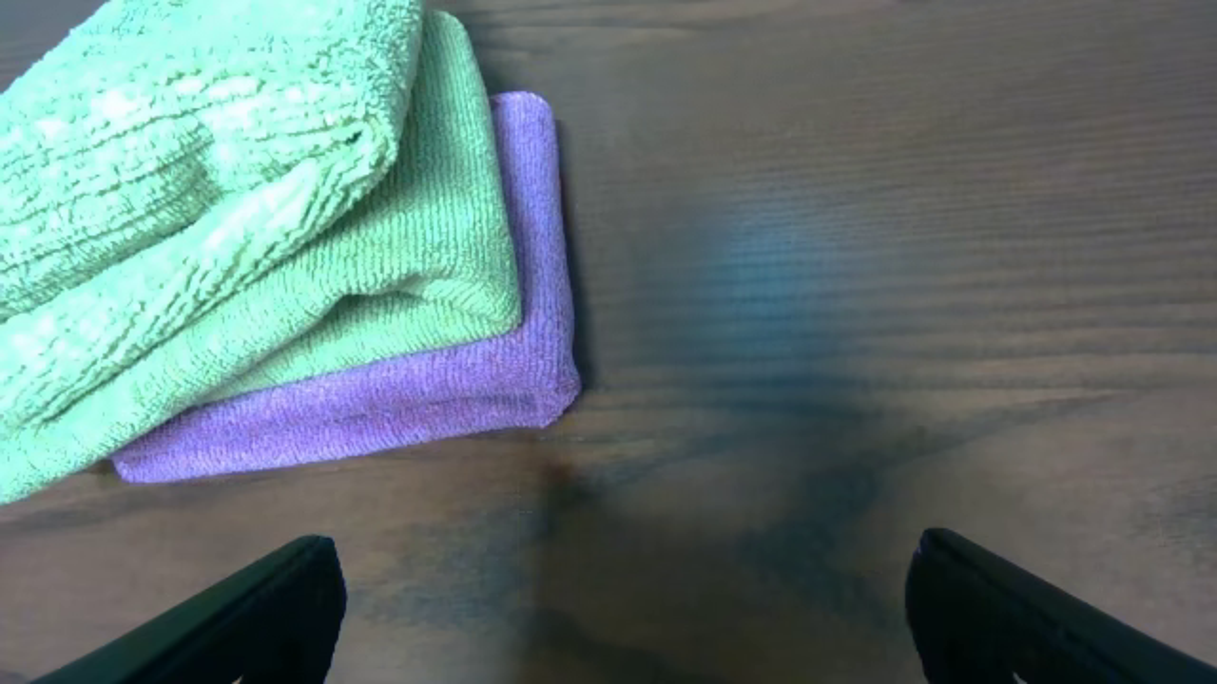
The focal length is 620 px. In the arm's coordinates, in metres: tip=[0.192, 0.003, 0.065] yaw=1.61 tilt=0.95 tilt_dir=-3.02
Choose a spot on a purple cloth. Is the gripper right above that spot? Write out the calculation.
Purple cloth: at (497, 382)
Spot straight below the gripper: (638, 608)
Error right in the image: about -0.037 m
Error up in the image: about 0.054 m
Image right, in the arm's axes = (cos(yaw), sin(yaw)) = (cos(1.61), sin(1.61)) = (-0.039, 0.999)
Image up, in the arm's axes = (-sin(yaw), cos(yaw)) = (-0.999, -0.039)
Move = error right * image right + error up * image up = -0.037 * (-0.039, 0.999) + 0.054 * (-0.999, -0.039) = (-0.053, -0.039) m
Target = tip + move = (0.192, 0.003) + (-0.053, -0.039) = (0.139, -0.036) m
Distance to move = sqrt((-0.053)^2 + (-0.039)^2) = 0.066 m
Lined up (within 0.02 m)? 0.066 >= 0.02, so no
